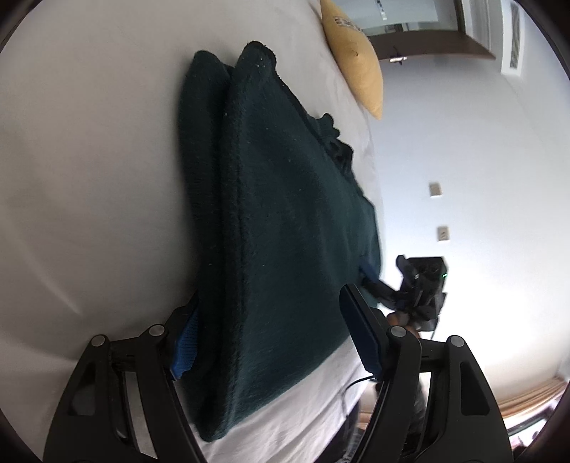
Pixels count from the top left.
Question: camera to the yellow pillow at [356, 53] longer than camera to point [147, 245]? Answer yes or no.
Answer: yes

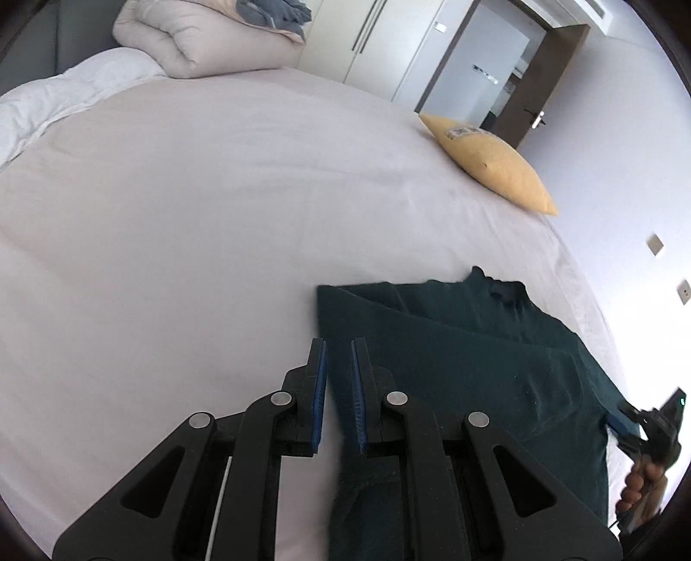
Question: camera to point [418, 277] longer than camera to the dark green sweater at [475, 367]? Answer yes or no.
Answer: yes

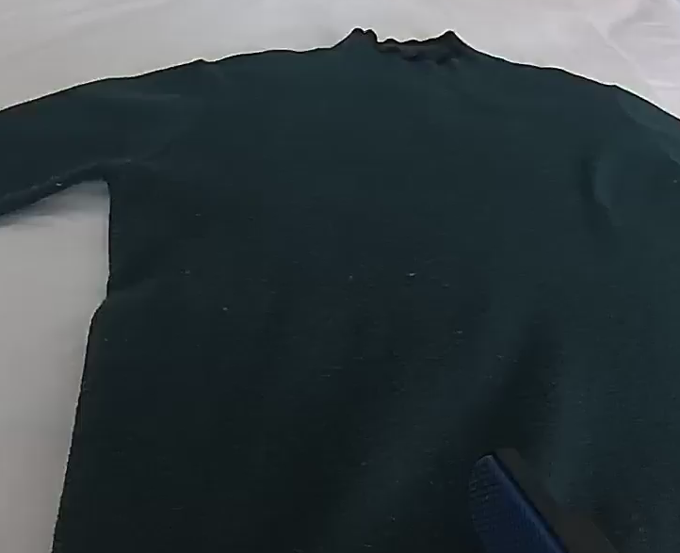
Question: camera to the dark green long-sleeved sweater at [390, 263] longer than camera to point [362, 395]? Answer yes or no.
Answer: yes

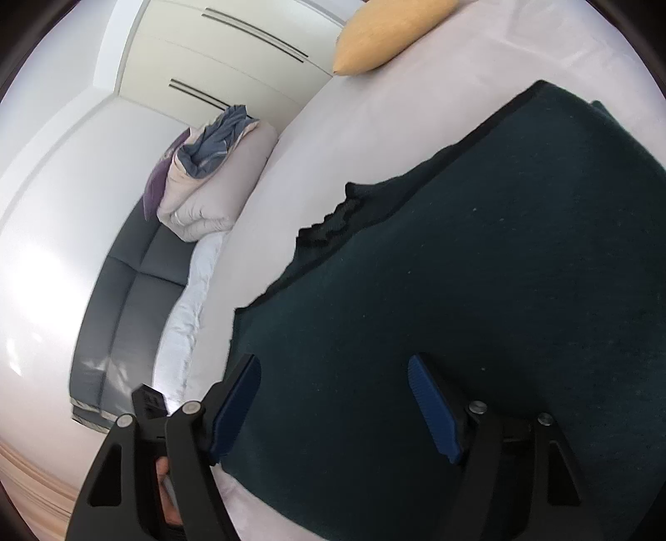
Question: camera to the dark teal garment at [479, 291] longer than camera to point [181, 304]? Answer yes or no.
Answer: no

